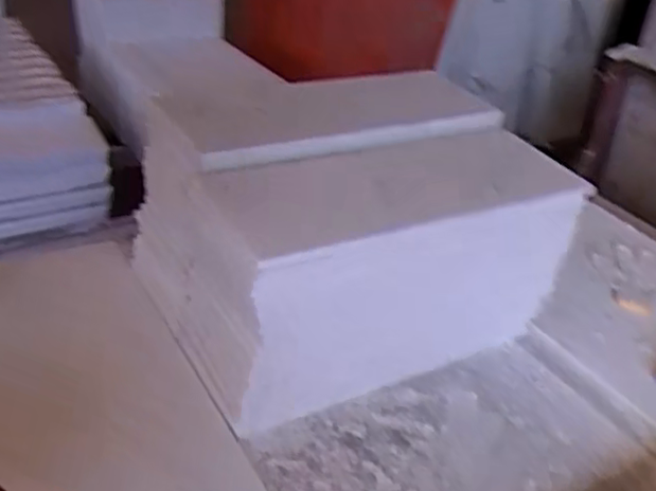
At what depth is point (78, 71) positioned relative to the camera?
2449 mm

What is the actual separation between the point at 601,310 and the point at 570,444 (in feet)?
0.97

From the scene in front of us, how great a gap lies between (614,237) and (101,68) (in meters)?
1.79

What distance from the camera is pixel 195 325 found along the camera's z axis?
82.9 centimetres

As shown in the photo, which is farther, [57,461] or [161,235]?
[161,235]

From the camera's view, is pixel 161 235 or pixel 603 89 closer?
pixel 161 235

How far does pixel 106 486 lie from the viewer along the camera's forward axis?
26.39 inches

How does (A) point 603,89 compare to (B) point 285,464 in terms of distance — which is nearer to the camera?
(B) point 285,464

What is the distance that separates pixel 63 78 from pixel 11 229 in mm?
574

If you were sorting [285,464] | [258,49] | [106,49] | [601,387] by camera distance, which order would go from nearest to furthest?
[285,464] < [601,387] < [106,49] < [258,49]

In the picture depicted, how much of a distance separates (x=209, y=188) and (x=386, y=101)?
0.50 meters

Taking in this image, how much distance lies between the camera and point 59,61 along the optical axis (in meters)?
2.46

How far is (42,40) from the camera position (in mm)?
2551

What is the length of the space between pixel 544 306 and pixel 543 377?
0.380ft

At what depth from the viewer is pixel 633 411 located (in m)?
0.92

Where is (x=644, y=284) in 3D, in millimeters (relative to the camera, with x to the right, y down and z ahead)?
(513, 63, 1140)

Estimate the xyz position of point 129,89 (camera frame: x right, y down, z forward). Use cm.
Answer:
(-65.1, -51.4, 224.8)

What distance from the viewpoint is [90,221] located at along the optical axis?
2.27 meters

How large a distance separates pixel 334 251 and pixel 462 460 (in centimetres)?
29.6

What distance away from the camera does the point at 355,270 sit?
2.401ft

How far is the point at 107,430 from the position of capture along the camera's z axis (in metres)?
0.72

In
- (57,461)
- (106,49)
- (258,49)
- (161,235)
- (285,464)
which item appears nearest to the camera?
(57,461)

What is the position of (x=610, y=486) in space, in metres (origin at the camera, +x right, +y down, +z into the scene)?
(0.322, 0.275, 0.799)
